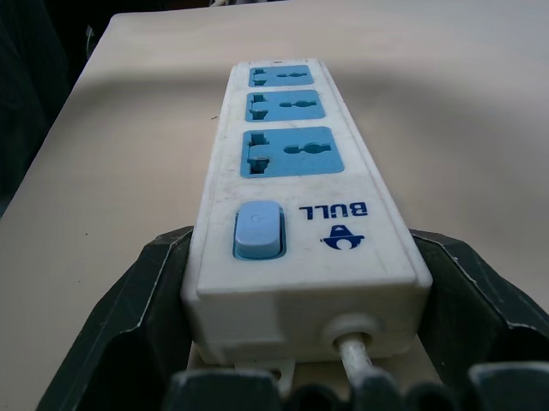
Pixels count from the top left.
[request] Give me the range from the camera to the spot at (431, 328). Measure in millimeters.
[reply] 75 mm
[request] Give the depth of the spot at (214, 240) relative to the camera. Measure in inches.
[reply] 3 in
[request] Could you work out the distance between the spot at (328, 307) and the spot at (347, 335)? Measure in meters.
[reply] 0.01 m
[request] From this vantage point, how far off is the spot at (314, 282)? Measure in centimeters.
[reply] 7 cm
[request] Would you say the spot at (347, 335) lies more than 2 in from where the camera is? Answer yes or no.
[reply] Yes
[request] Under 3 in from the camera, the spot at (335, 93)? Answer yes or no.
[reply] No
